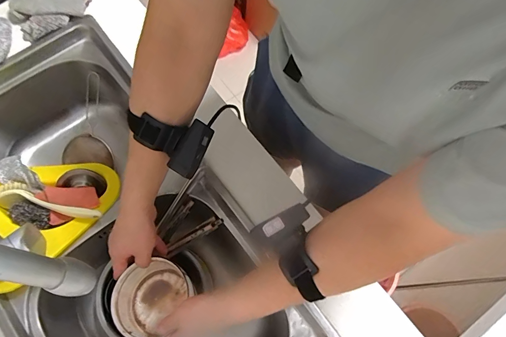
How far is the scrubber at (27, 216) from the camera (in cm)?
56.4
